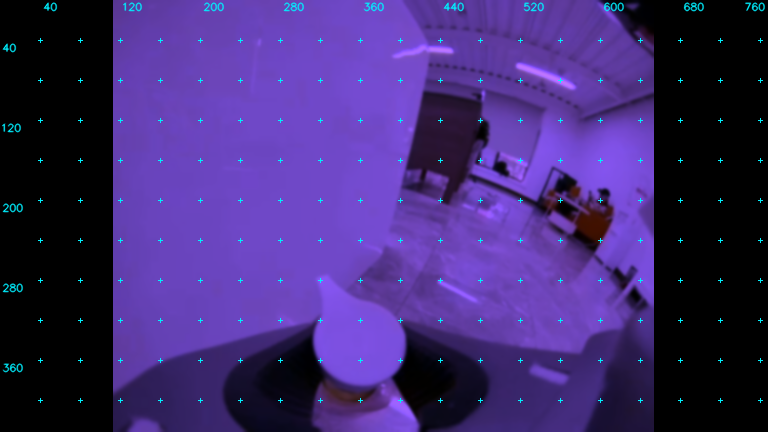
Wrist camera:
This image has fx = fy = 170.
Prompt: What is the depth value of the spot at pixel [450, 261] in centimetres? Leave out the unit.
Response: 59.9

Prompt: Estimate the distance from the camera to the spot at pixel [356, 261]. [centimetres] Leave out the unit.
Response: 38.4

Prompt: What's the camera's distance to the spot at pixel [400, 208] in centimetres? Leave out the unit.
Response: 97.2

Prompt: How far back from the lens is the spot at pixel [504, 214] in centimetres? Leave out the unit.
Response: 161.6

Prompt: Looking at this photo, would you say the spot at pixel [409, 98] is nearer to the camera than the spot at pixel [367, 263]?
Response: Yep

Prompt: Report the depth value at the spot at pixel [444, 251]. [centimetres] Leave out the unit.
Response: 65.7

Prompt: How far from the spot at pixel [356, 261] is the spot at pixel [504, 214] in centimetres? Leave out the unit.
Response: 179.1

